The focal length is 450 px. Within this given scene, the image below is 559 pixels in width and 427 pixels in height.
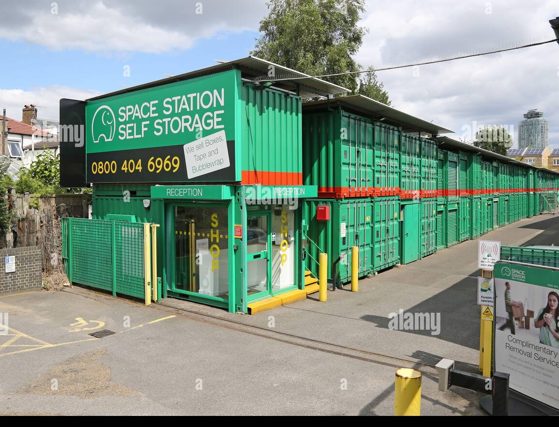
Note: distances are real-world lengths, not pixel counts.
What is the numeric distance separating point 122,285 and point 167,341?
3.81 meters

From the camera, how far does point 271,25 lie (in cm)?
3019

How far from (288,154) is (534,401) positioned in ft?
24.7

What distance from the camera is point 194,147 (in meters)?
10.4

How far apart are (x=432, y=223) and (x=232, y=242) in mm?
12095

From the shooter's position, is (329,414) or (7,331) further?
(7,331)

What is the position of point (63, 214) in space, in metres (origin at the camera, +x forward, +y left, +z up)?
(13.60, 6.51, -0.02)

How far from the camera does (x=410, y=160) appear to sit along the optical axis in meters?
17.1

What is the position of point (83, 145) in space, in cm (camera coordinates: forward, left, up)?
(1339, 581, 202)

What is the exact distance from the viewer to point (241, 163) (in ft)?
31.9

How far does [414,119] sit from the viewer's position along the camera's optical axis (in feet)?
50.8

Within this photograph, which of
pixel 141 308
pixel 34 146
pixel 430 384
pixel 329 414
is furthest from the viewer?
pixel 34 146

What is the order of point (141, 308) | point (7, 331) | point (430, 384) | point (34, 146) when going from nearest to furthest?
point (430, 384) < point (7, 331) < point (141, 308) < point (34, 146)

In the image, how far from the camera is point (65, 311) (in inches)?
402

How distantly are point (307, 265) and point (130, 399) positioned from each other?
7.96 meters

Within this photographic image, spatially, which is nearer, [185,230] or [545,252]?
[545,252]

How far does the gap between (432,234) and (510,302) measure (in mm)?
14124

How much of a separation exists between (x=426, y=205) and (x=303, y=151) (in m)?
7.65

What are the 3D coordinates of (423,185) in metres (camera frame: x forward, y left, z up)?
(18.40, -5.78, 1.13)

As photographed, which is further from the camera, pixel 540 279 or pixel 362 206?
pixel 362 206

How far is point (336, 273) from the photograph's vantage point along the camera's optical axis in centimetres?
1284

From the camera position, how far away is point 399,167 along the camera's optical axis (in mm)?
16172
